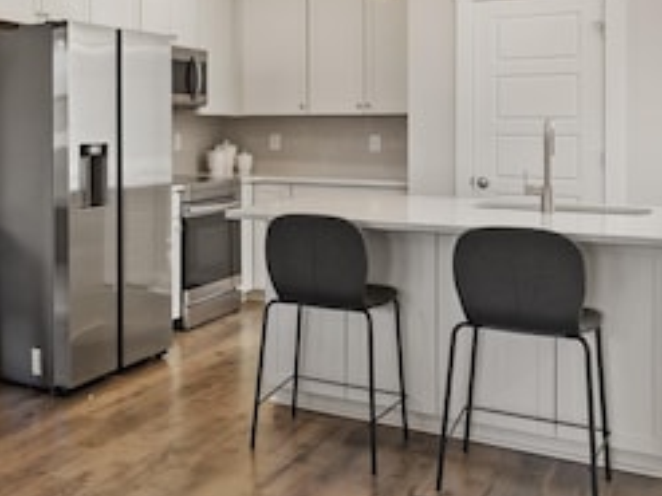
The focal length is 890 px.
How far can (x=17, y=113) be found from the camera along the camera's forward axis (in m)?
4.17

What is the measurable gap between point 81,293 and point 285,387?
107 cm

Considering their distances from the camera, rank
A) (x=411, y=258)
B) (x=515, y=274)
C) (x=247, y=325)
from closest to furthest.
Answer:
(x=515, y=274)
(x=411, y=258)
(x=247, y=325)

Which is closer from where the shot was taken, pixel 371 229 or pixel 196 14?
pixel 371 229

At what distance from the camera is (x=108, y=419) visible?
158 inches

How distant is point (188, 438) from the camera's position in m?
3.85

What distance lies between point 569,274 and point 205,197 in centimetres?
311

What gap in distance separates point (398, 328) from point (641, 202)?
7.13ft

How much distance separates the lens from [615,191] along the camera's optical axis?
5611mm

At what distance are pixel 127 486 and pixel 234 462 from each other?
0.47 meters

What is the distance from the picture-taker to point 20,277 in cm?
429

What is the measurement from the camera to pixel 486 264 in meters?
3.39

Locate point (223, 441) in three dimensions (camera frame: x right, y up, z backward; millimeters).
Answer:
(-462, -793, -3834)

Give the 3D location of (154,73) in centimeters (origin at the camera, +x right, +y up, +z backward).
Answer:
(-98, 96, -483)

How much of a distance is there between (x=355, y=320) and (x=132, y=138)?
1529mm

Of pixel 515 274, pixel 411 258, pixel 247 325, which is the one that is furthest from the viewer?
pixel 247 325

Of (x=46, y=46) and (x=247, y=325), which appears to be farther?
(x=247, y=325)

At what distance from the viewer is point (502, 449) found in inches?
156

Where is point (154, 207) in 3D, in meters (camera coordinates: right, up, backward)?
(-0.98, 0.22, -4.89)

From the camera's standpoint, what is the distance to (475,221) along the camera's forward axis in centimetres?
371

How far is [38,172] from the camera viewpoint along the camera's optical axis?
415 cm

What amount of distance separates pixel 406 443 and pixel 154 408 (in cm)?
113

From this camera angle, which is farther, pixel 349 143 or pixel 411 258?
pixel 349 143
